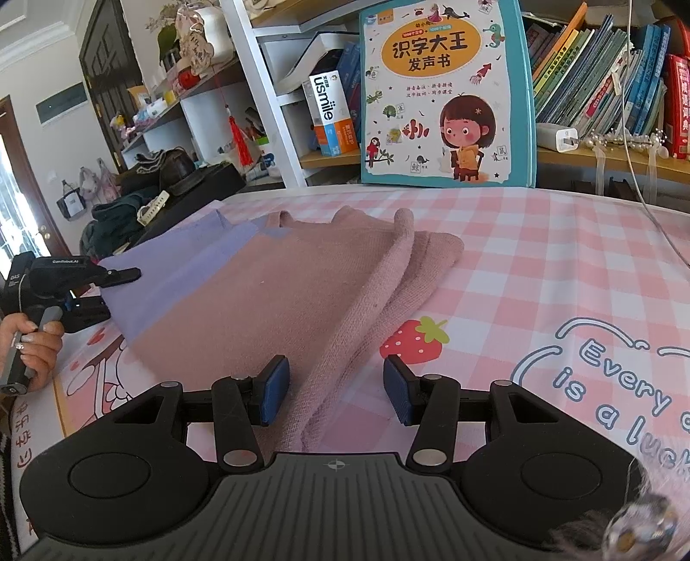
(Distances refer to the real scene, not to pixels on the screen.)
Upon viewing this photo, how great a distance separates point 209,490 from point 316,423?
0.303 ft

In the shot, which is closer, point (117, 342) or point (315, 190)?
point (117, 342)

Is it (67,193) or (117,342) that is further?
(67,193)

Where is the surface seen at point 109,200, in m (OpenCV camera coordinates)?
(-1.790, -0.696, 2.039)

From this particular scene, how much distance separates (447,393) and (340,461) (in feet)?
0.127

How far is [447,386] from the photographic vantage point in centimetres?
8.7

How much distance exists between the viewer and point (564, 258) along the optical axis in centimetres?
19.5

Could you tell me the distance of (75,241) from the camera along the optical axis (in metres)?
1.879

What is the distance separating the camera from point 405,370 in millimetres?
110

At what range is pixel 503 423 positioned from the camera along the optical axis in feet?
0.207

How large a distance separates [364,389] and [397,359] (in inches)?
1.69

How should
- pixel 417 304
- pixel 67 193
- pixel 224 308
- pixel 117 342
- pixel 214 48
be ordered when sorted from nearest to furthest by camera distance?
pixel 417 304 → pixel 224 308 → pixel 117 342 → pixel 214 48 → pixel 67 193

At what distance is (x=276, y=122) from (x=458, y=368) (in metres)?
0.503

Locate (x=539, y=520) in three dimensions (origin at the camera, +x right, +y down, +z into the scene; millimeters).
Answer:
(34, 39, 35)

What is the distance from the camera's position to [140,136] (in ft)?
3.203

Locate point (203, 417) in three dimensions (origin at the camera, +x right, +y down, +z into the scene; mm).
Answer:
(-39, 39, 84)

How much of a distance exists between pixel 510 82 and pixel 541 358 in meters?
0.300

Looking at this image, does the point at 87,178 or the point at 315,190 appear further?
the point at 87,178

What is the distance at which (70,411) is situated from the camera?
0.206m

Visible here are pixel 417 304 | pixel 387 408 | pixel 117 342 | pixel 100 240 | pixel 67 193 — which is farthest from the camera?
pixel 67 193

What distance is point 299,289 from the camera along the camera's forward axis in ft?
0.702

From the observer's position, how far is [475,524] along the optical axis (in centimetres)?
3.8

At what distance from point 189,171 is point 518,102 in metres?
0.641
